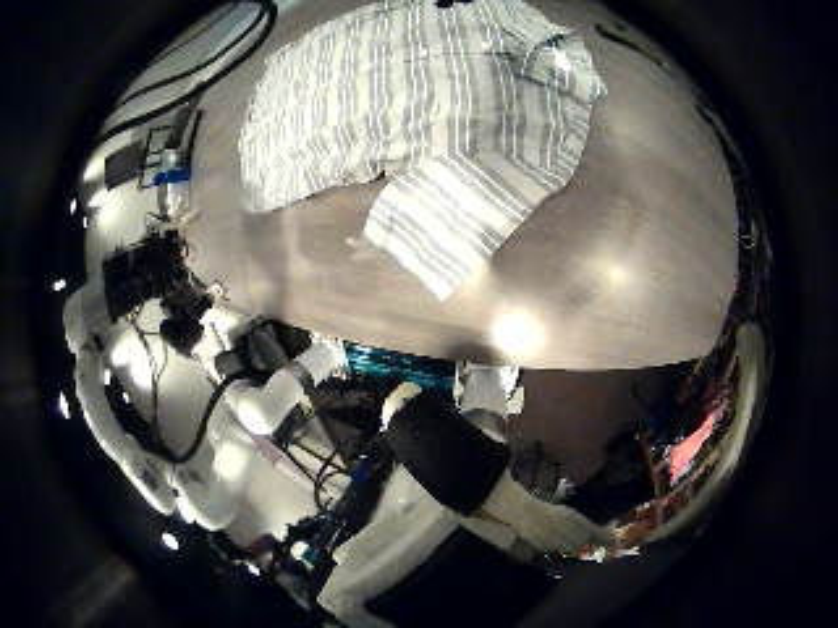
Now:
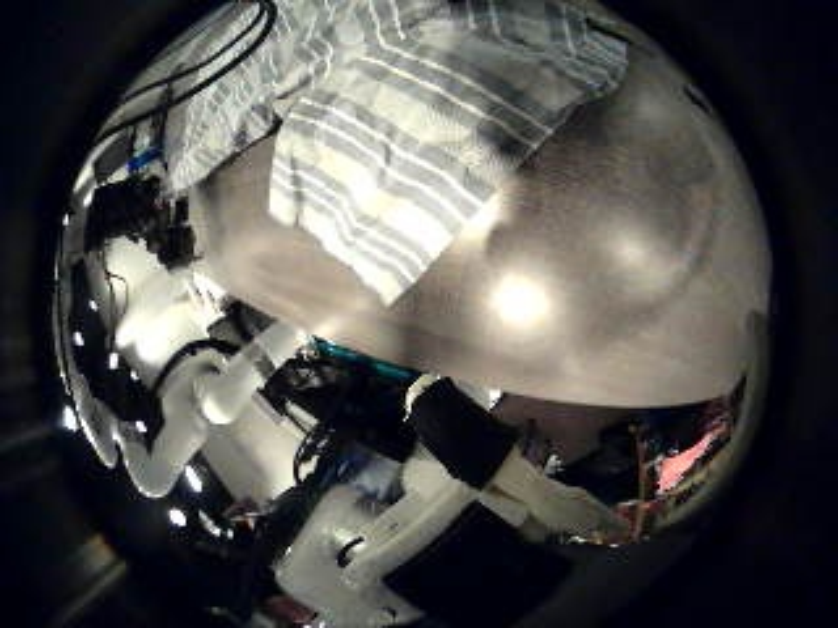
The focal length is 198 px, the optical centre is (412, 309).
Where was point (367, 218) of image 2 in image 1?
[442, 252]
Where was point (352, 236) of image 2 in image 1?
[429, 263]
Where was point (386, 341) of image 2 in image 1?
[438, 338]
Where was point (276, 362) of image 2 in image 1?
[314, 378]
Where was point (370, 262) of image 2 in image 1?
[439, 279]
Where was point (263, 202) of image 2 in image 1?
[345, 236]
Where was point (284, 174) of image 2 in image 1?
[384, 219]
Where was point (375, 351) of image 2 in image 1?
[427, 349]
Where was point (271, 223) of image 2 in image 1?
[350, 252]
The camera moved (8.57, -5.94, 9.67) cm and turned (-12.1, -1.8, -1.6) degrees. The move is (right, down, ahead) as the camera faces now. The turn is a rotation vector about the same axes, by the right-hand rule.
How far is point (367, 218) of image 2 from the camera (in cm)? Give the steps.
Match in image 1: (442, 252)
Lens distortion: small
Corrected for the turn = (442, 252) rotated by (12.1, 1.8, 1.6) degrees = (454, 204)
Shift in x = 454 - 367 = 87 px
Pixels from centre = 454 - 412 = 42 px
Depth = (focal length · move right - pixels from centre · move ahead) / shift = (198 · 8.57 - 42 · 9.67) / 87 = (1696.86 - 406.14) / 87 = 1290.72 / 87 = 14.8 cm
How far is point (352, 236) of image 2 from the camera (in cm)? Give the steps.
Match in image 1: (429, 263)
Lens distortion: small
Corrected for the turn = (429, 263) rotated by (12.1, 1.8, 1.6) degrees = (439, 216)
Shift in x = 439 - 352 = 87 px
Pixels from centre = 439 - 412 = 27 px
Depth = (focal length · move right - pixels from centre · move ahead) / shift = (198 · 8.57 - 27 · 9.67) / 87 = (1696.86 - 261.09) / 87 = 1435.77 / 87 = 16.5 cm
